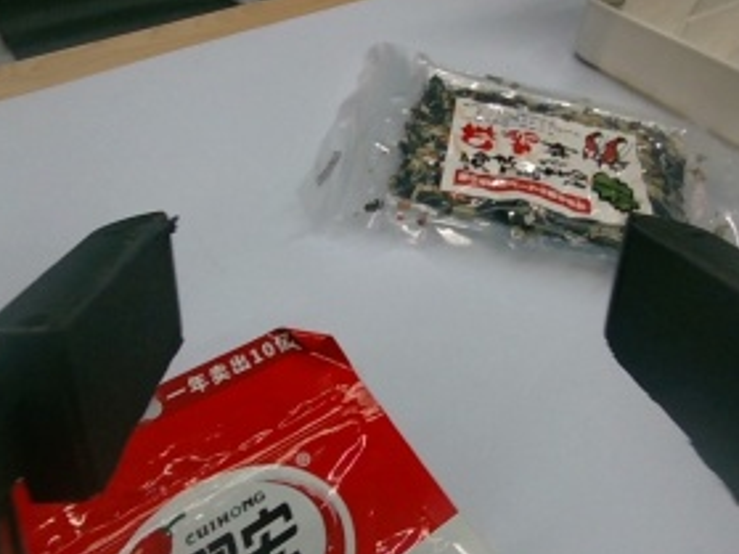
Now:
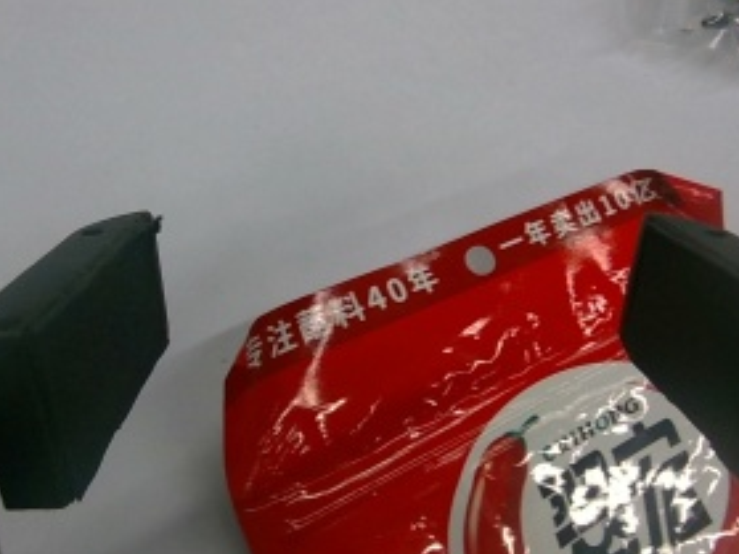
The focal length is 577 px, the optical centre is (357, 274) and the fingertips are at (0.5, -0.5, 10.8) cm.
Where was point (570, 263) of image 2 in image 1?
[223, 402]
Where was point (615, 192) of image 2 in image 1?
[263, 345]
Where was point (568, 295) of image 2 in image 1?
[219, 425]
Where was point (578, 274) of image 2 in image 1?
[229, 409]
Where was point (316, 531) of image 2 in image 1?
out of view
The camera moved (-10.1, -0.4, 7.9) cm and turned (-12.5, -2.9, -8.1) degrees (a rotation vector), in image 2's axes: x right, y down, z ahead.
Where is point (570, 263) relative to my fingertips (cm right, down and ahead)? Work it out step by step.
Same point in image 1: (223, 402)
Lens distortion: small
With the camera's turn undone = (223, 402) rotated by (12.5, 2.9, 8.1) degrees = (248, 256)
Shift in x = 248 - 570 = -322 px
Pixels from centre = 248 - 357 = -109 px
Depth = (focal length * move right - pixels from centre * move ahead) / shift = (577 * (-10.1) - (-109) * 7.9) / (-322) = (-5827.7 - (-861.1)) / (-322) = -4966.6 / (-322) = 15.4 cm
Right of the camera = (x - centre x) * depth / focal length = (570 - 357) * 15.4 / 577 = 5.7 cm
Down from the camera = (y - centre y) * depth / focal length = (263 - 274) * 15.4 / 577 = -0.3 cm
From the fingertips = (right, down, depth) - fingertips = (5.7, -0.3, 15.4) - (0.5, -0.5, 10.8) = (5.2, 0.2, 4.6) cm
Between the fingers? no
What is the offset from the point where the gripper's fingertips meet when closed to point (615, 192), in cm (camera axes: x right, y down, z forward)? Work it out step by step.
Same point in image 1: (263, 345)
Lens distortion: small
With the camera's turn undone = (263, 345) rotated by (12.5, 2.9, 8.1) degrees = (293, 207)
Shift in x = 293 - 615 = -322 px
Pixels from centre = 293 - 357 = -64 px
Depth = (focal length * move right - pixels from centre * move ahead) / shift = (577 * (-10.1) - (-64) * 7.9) / (-322) = (-5827.7 - (-505.6)) / (-322) = -5322.1 / (-322) = 16.5 cm
Right of the camera = (x - centre x) * depth / focal length = (615 - 357) * 16.5 / 577 = 7.4 cm
Down from the camera = (y - centre y) * depth / focal length = (192 - 274) * 16.5 / 577 = -2.3 cm
From the fingertips = (right, down, depth) - fingertips = (7.4, -2.3, 16.5) - (0.5, -0.5, 10.8) = (6.9, -1.8, 5.7) cm
Between the fingers? no
